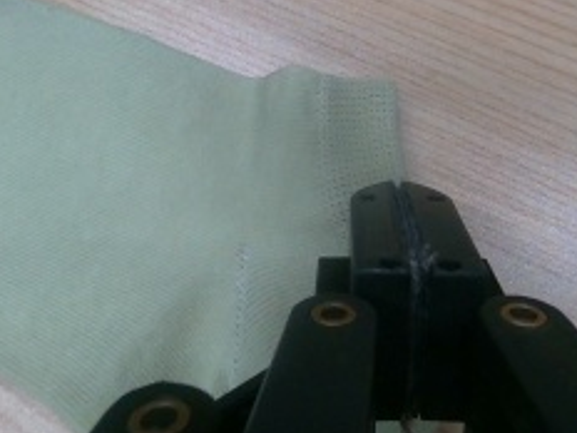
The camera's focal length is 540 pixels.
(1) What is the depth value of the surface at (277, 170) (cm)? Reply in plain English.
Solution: In camera coordinates, the surface at (277, 170) has a depth of 12.2 cm.
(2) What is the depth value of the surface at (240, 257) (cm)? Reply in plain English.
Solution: In camera coordinates, the surface at (240, 257) has a depth of 11.8 cm.
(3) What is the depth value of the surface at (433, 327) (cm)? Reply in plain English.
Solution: In camera coordinates, the surface at (433, 327) has a depth of 7.5 cm.
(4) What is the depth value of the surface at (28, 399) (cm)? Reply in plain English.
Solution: In camera coordinates, the surface at (28, 399) has a depth of 11.4 cm.
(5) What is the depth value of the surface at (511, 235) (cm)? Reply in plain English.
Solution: In camera coordinates, the surface at (511, 235) has a depth of 11.4 cm.
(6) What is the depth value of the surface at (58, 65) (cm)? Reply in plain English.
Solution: In camera coordinates, the surface at (58, 65) has a depth of 13.4 cm.
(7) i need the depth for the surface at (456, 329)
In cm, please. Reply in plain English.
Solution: As far as I can tell, the surface at (456, 329) is 7.5 cm from the camera.
